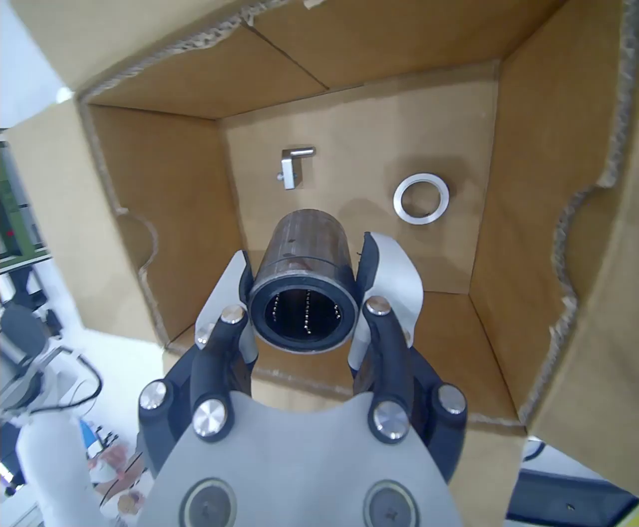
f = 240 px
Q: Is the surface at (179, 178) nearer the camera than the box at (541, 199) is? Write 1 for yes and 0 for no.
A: 0
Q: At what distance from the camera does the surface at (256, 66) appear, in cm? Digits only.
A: 16.0
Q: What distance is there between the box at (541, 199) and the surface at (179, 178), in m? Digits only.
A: 0.293
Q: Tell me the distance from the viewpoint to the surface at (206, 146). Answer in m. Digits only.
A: 0.271
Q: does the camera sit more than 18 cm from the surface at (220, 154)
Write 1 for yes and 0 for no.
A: 1
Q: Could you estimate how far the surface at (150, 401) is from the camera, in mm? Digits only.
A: 66
